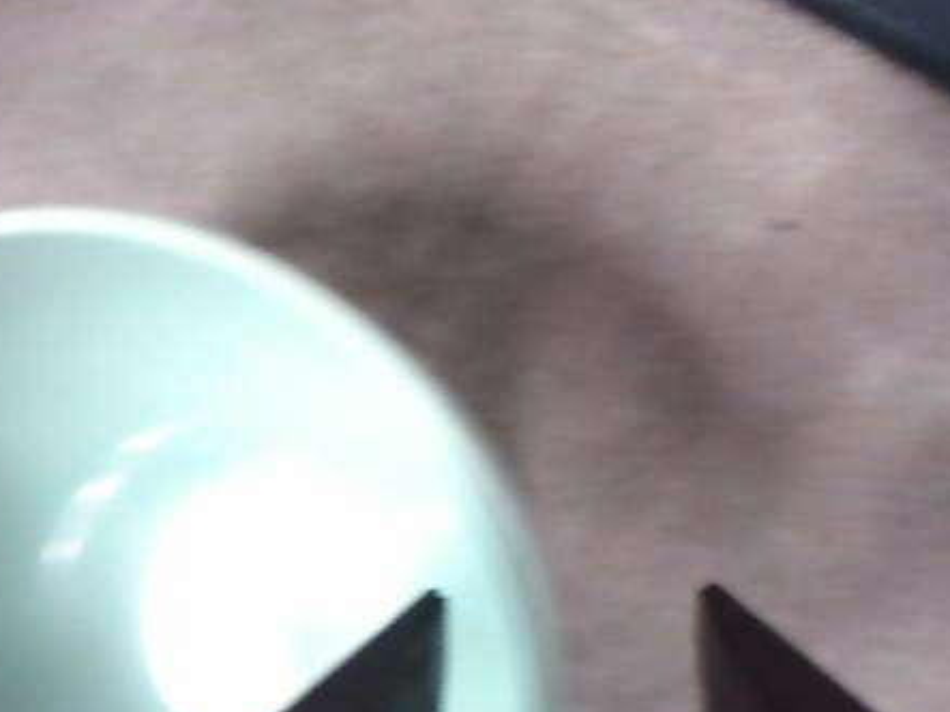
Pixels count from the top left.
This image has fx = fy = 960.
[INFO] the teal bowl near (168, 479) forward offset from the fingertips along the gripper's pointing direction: 0.036 meters.
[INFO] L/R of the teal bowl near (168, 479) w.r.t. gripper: Left.
